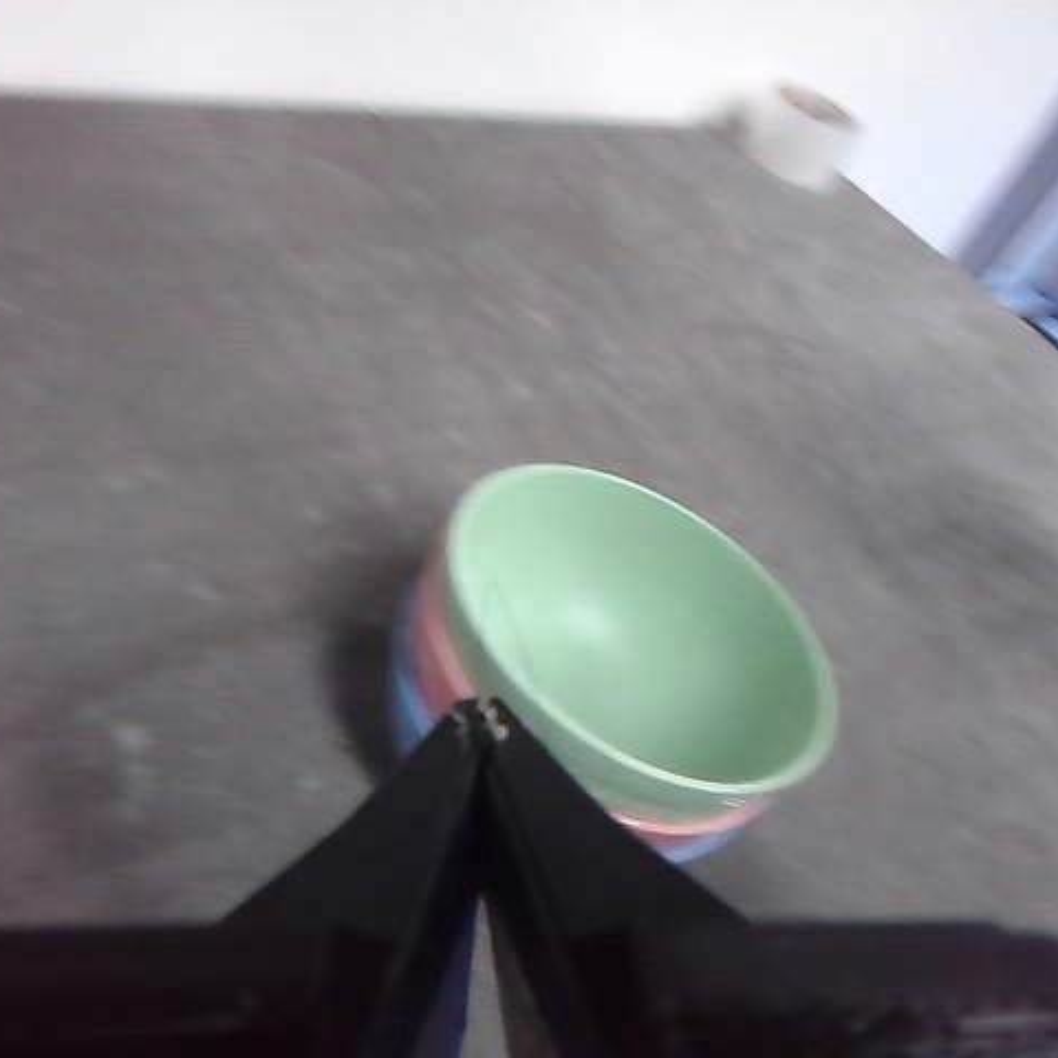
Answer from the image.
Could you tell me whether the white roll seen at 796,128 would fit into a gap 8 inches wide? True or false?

True.

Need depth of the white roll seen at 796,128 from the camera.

Along the camera's viewing axis, the white roll seen at 796,128 is 102.6 centimetres out.

